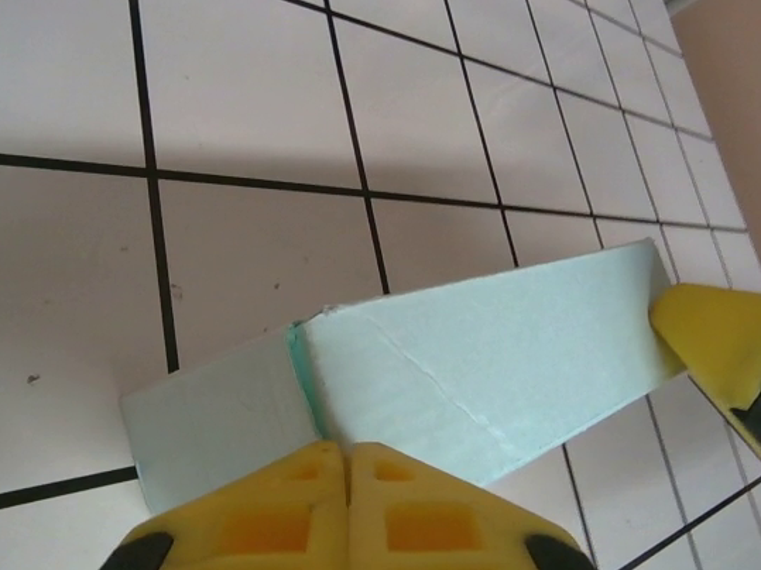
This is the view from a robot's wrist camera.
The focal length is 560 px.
For alignment with the paper box at pixel 494,353, the direction of travel is right.
